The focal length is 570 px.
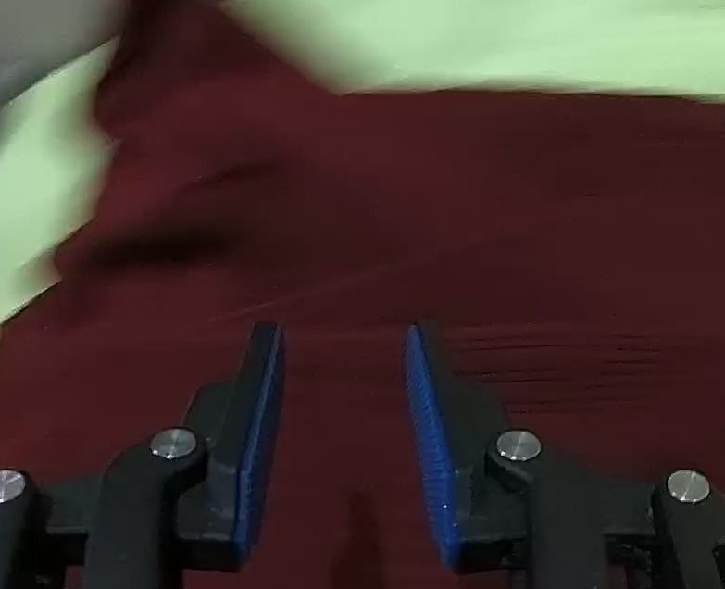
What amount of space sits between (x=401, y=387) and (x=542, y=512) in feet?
0.487

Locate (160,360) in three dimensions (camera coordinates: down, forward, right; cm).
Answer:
(3.5, 26.7, -9.7)

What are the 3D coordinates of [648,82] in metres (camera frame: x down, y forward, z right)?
(-0.090, 0.222, 0.131)

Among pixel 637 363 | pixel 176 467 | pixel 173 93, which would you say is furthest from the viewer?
pixel 173 93

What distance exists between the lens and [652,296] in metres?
0.178

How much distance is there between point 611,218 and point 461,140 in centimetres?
7.3

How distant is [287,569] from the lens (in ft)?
0.631

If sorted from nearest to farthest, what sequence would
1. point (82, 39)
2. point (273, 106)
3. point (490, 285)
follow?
point (490, 285), point (273, 106), point (82, 39)

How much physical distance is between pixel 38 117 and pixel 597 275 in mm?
488

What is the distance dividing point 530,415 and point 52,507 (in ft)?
0.494

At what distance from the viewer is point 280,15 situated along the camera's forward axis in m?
0.346

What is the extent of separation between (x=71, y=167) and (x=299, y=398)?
11.45 inches

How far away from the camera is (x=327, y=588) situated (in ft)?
0.604

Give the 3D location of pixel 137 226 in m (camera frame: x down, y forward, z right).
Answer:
(-0.035, 0.297, -0.124)

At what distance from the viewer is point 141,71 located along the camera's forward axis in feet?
1.151

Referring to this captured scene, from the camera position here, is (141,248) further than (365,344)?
Yes

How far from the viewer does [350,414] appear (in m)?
0.216

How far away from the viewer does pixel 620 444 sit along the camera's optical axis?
0.164 m

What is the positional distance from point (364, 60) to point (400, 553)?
251mm

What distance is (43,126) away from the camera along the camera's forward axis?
439mm

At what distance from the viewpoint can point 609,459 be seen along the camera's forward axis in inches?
6.43

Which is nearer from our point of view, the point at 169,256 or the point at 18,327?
the point at 169,256

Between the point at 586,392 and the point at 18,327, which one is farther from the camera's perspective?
the point at 18,327
